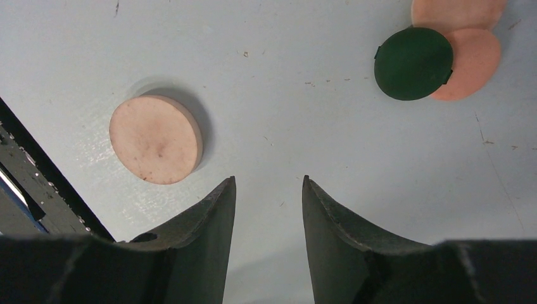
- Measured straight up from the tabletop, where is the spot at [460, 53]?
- 1.6 centimeters
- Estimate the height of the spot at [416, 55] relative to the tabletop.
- 1.7 centimeters
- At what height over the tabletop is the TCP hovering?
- 10.3 centimeters
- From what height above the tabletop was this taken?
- 23.4 centimeters
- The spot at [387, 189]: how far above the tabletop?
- 0.0 centimeters
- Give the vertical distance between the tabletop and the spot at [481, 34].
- 1.6 centimeters
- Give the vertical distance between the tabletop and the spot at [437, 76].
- 1.9 centimeters
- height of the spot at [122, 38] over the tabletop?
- 0.0 centimeters
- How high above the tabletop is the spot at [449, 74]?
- 1.8 centimeters
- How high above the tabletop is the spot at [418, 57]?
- 1.7 centimeters
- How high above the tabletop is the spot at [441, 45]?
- 2.1 centimeters
